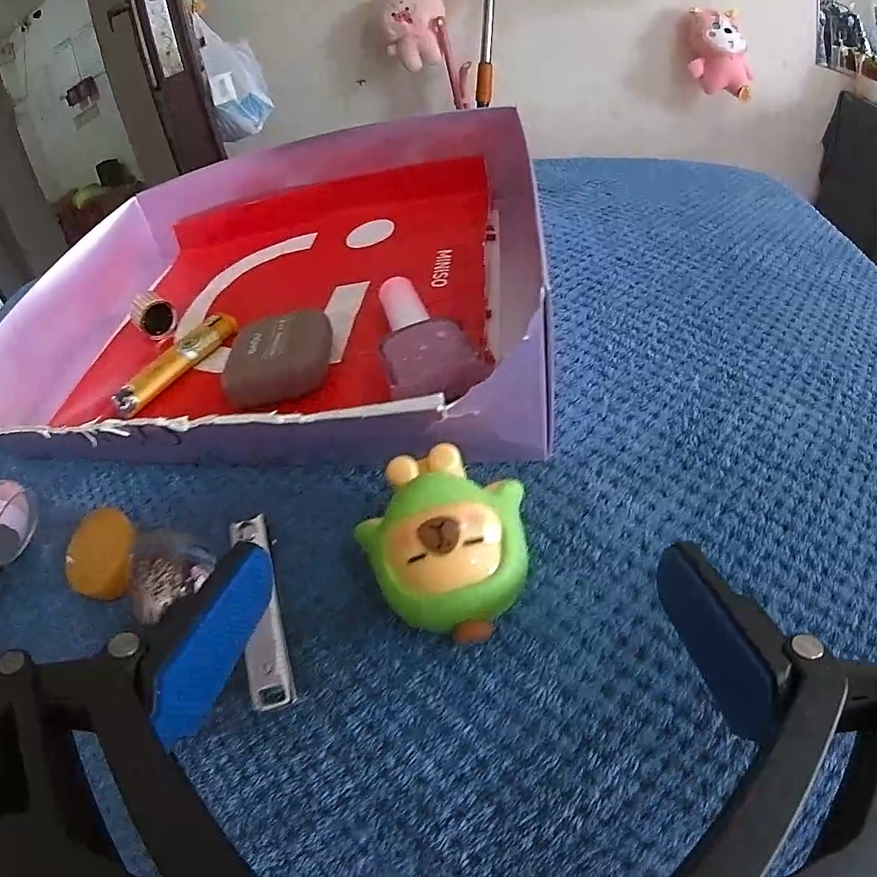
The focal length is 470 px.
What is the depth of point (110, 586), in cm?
12.6
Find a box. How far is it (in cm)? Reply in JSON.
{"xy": [523, 407], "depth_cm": 13.6}
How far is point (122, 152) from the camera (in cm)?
283.7
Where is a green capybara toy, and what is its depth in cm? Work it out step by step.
Location: (450, 555)
Edges: (384, 511), (524, 584)
Size in pixels = sqrt((524 - 384)**2 + (584 - 511)**2) = 158 px
Real size ~ 3.9 cm
Depth = focal length * real size / size in pixels = 470 * 3.9 / 158 = 11.6 cm
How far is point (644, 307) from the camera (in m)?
0.21
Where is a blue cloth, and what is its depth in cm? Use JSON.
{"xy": [769, 378], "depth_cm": 16.8}
